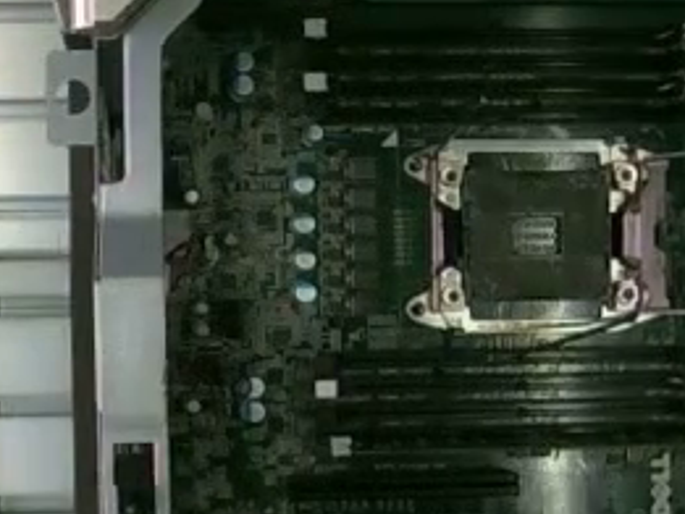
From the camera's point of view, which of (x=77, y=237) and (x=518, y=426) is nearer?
(x=77, y=237)

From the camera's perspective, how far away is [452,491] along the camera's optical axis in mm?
413

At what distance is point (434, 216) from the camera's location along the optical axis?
1.351ft

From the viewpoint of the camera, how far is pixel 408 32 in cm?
41.6

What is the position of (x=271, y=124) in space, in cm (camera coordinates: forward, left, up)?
(40.6, 2.8, 5.1)

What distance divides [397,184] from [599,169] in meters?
0.080

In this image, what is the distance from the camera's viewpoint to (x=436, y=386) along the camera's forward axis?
0.412 metres

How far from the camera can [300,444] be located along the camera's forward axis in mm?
403

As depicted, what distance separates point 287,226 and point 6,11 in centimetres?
14.3

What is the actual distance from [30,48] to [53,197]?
0.061m

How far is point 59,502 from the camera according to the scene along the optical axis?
0.402 meters

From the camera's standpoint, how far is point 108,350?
0.244 metres

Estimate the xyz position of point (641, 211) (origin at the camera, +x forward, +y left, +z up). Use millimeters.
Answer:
(424, -114, 17)

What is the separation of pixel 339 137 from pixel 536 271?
0.305 feet

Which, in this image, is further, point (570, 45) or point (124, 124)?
point (570, 45)

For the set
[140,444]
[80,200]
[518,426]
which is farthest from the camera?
[518,426]

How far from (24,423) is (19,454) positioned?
0.042 ft

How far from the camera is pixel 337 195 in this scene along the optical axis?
0.409m

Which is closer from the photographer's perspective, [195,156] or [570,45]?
[195,156]

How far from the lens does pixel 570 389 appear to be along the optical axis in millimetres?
423

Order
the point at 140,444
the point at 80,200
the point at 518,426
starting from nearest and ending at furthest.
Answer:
1. the point at 140,444
2. the point at 80,200
3. the point at 518,426

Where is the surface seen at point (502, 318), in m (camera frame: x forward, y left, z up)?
(0.419, -0.061, -0.024)
